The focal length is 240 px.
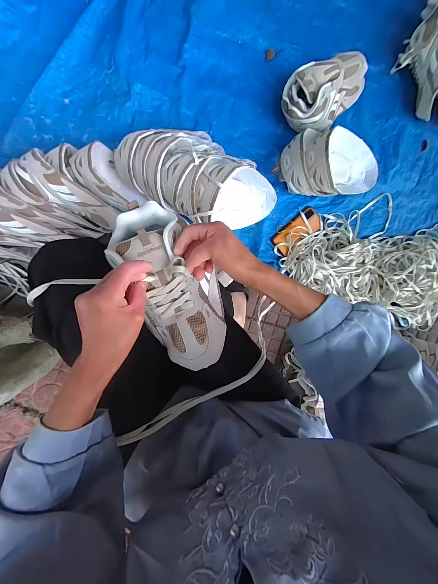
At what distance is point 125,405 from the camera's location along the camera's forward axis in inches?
16.18

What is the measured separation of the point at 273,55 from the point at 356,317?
2.648 feet

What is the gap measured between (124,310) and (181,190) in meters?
0.400

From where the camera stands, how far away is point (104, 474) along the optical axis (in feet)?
0.986

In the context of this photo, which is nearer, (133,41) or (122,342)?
(122,342)

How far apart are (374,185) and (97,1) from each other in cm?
89.6

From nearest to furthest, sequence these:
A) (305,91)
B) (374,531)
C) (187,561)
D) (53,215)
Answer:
1. (374,531)
2. (187,561)
3. (53,215)
4. (305,91)

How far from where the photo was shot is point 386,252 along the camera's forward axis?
73.7 cm

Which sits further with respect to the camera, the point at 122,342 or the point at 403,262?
the point at 403,262

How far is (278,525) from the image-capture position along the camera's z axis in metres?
0.179

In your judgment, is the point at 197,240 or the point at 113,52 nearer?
the point at 197,240

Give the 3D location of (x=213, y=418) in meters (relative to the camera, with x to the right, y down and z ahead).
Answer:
(-0.008, 0.185, 0.348)

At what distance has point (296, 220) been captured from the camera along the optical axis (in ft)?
2.374

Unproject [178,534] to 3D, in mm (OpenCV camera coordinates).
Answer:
(-37, 225, 220)

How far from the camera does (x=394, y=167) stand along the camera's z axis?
2.415ft

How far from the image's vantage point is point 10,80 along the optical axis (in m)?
0.605

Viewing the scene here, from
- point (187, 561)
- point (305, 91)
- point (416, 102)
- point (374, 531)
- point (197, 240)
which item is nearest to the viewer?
point (374, 531)

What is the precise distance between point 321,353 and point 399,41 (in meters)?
0.981

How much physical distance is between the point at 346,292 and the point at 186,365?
59.1cm

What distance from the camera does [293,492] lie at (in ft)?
0.662

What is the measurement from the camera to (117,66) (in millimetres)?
627

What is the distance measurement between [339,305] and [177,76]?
2.496ft

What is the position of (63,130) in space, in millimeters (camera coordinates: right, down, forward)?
(-409, -425, 626)
